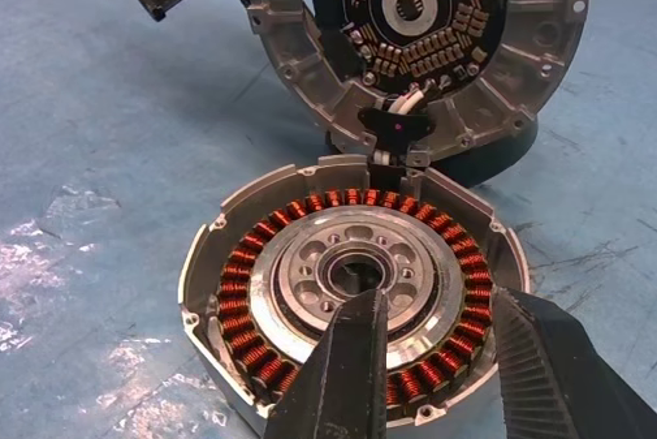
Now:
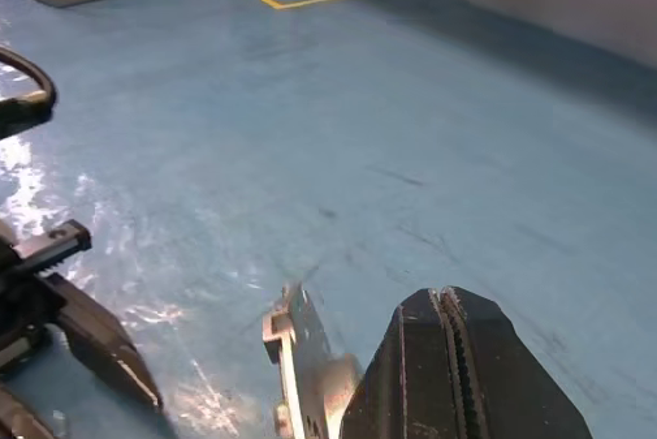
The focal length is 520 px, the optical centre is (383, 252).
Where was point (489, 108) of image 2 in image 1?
out of view
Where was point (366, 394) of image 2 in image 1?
on the gripper
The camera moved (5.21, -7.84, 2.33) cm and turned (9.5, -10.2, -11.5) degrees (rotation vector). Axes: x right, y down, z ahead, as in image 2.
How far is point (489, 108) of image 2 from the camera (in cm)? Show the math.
Same point in image 1: out of view, so can't triangulate
Depth ≈ 44.7 cm
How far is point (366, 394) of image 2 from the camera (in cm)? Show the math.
Same point in image 1: it moves with the camera, so can't triangulate
Depth ≈ 6.9 cm
